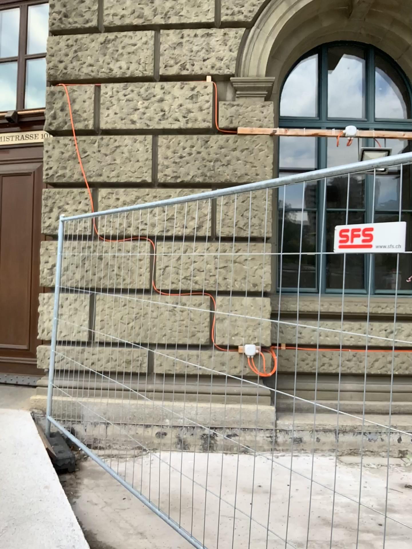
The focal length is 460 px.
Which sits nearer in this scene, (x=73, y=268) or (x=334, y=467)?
(x=334, y=467)

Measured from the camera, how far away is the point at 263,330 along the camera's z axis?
4266 millimetres

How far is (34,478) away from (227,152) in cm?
311

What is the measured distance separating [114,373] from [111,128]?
2.35 metres

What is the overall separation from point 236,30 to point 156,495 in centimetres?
411

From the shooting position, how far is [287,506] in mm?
3127

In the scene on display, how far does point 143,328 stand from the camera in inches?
167

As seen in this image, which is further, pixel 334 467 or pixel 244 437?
pixel 244 437

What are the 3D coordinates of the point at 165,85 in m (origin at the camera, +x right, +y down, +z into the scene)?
(-0.40, -1.79, 4.39)

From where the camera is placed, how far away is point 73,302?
438 centimetres

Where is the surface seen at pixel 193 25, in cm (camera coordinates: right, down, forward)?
(-13, -236, 438)

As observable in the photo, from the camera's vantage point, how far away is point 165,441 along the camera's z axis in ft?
13.6

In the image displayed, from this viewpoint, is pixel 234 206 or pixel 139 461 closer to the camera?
pixel 139 461

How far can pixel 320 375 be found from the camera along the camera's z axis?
4.51m

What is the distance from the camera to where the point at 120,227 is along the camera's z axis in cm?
422

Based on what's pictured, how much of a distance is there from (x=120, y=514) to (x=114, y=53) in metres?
4.00

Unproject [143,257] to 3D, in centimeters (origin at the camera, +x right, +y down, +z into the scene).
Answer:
(-56, -14, 409)

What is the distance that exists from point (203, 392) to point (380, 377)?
1.73 meters

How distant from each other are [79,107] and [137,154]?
767 mm

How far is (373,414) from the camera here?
4.28 m

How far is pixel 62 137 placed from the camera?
14.6 feet
